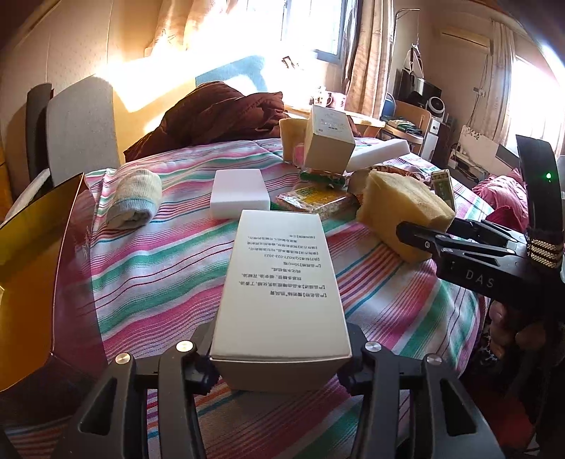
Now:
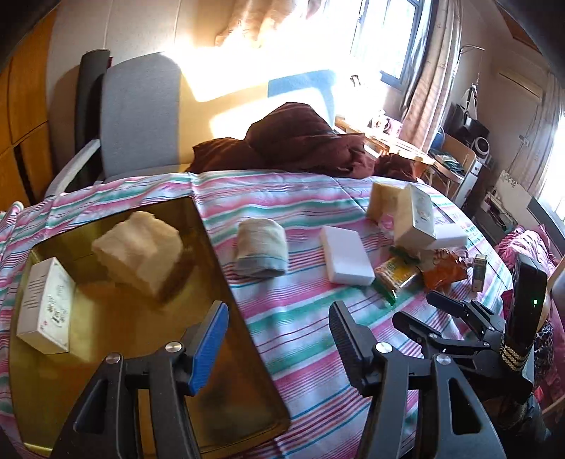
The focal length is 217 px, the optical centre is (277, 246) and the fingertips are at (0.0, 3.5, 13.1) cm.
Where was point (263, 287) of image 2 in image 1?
[132, 236]
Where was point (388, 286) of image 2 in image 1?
[295, 210]
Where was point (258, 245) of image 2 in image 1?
[123, 192]
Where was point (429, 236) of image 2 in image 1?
[344, 143]
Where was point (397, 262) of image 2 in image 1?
[315, 189]
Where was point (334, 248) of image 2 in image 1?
[219, 184]
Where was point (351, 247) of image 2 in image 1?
[245, 181]
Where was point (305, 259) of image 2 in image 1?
[190, 205]
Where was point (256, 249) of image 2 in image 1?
[120, 196]
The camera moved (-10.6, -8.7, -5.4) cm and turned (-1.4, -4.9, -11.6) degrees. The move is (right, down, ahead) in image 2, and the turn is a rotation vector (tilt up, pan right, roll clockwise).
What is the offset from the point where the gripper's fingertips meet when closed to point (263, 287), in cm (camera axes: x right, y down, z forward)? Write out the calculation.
Match in image 1: (132, 236)
Lens distortion: too large to triangulate
Depth: about 24.1 cm
Right of the camera = (x - centre x) * depth / focal length = (263 - 277) * 24.1 / 217 = -1.6 cm
Down from the camera = (y - centre y) * depth / focal length = (287 - 246) * 24.1 / 217 = 4.6 cm
From the fingertips = (right, down, depth) - fingertips = (-1.6, 4.6, 24.1) - (0.0, 3.5, 13.1) = (-1.6, 1.1, 11.0) cm
Would the fingertips close on that exact spot? no
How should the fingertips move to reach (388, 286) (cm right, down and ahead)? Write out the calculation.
Match in image 1: (295, 210)
Lens distortion: large, but it has little effect on this depth
Corrected for the turn = (295, 210) rotated by (1.4, 4.9, 11.6) degrees = (321, 210)
Shift in y = 210 - 286 = -76 px
Pixels from centre = 210 - 246 = -36 px
Depth = (focal length * move down - pixels from centre * move ahead) / shift = (217 * (-8.7) - (-36) * (-5.4)) / (-76) = (-1887.9 - 194.4) / (-76) = -2082.3 / (-76) = 27.4 cm
Right of the camera: about 15.5 cm
Down from the camera: about 5.5 cm
From the fingertips = (right, down, depth) - fingertips = (15.5, 5.5, 27.4) - (0.0, 3.5, 13.1) = (15.5, 2.0, 14.3) cm
Would the fingertips close on that exact spot? no
